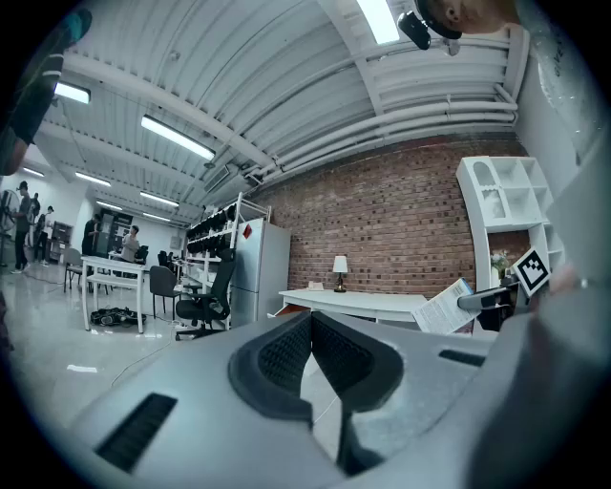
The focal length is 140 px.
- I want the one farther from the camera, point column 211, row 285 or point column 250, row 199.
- Point column 250, row 199 is more distant.
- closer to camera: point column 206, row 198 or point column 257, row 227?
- Looks like point column 257, row 227.
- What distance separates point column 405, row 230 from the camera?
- 4.2 ft from the camera.
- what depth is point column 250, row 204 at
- Depth: 7.1 ft.
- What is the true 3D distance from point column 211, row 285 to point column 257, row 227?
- Straight line: 4.5 ft.
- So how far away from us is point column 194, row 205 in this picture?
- It's about 13.3 ft away.
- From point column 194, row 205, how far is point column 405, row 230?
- roughly 18.5 ft
